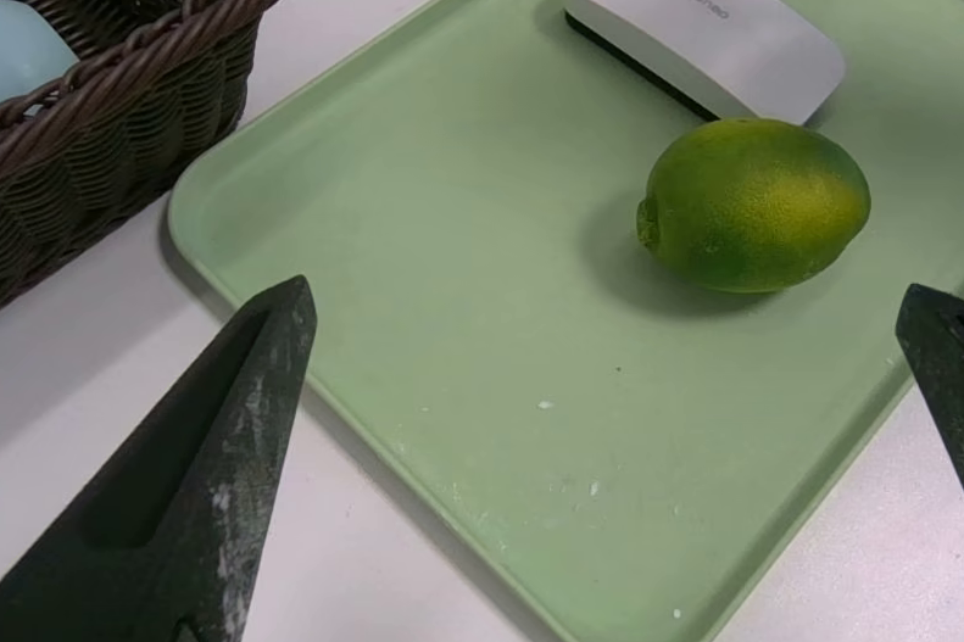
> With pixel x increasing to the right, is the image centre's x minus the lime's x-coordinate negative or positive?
negative
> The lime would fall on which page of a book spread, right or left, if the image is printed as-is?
right
